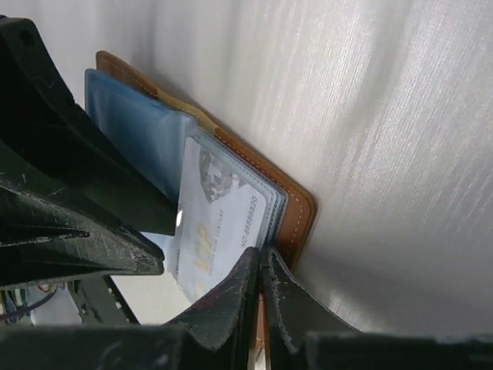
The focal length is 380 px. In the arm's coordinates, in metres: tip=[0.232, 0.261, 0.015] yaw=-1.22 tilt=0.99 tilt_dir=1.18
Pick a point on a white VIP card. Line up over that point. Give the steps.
White VIP card: at (229, 209)
Going straight down, the gripper lands at: (272, 250)
Offset right in the image ~ -0.017 m
Offset up in the image ~ 0.015 m
Image right, in the arm's axes = (cos(yaw), sin(yaw)) = (cos(-1.22), sin(-1.22)) = (0.344, -0.939)
Image up, in the arm's axes = (-sin(yaw), cos(yaw)) = (0.939, 0.344)
Move = offset right * image right + offset up * image up = -0.017 * (0.344, -0.939) + 0.015 * (0.939, 0.344) = (0.008, 0.021) m
New position = tip + move = (0.232, 0.261) + (0.008, 0.021) = (0.240, 0.282) m
Length of the move = sqrt(0.008**2 + 0.021**2) = 0.022 m
Lined up already (within 0.02 m)? 0.022 >= 0.02, so no
